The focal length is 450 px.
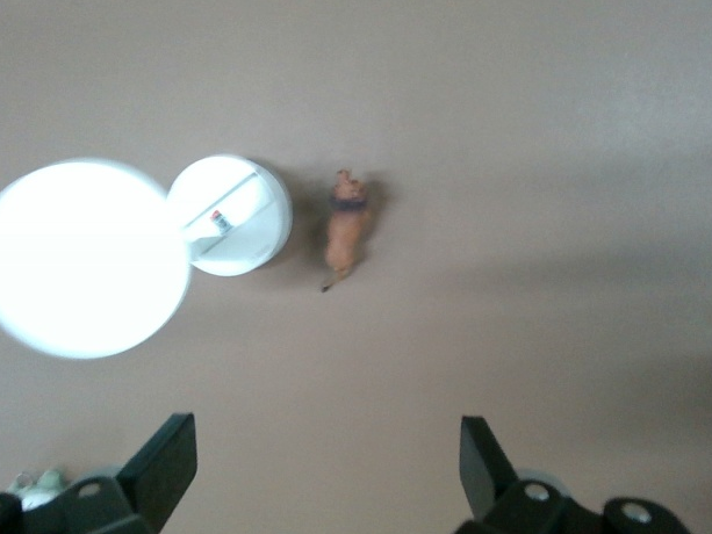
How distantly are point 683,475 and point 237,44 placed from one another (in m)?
0.640

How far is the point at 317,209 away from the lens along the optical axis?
465 millimetres

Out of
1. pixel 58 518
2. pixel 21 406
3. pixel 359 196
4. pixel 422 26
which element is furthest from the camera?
pixel 21 406

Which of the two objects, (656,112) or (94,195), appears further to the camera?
(656,112)

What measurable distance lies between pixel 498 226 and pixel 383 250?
4.58 inches

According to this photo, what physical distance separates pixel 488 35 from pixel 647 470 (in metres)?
0.475

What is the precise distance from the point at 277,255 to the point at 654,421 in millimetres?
432

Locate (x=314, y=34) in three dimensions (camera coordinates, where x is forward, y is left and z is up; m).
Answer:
(0.431, 0.040, 0.223)

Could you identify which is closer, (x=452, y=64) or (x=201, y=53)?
(x=452, y=64)

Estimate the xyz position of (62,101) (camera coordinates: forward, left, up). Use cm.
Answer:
(47.8, 31.4, 17.7)

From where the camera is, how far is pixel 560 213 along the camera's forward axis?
0.434 metres

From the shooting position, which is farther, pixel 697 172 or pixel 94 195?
pixel 697 172

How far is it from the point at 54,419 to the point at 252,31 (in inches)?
20.73

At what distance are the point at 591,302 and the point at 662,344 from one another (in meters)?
0.083

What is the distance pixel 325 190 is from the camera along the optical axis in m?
0.461

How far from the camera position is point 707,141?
404mm

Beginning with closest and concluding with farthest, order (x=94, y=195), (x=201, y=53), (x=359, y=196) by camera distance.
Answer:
(x=94, y=195), (x=359, y=196), (x=201, y=53)

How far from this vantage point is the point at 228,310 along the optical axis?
0.503 metres

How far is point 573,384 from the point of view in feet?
1.531

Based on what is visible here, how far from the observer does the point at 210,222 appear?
454mm

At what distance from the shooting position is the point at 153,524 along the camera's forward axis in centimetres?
12.1

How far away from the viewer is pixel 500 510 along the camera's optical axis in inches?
3.81

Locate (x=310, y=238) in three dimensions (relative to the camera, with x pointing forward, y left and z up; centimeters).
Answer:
(47.3, 4.8, 3.0)
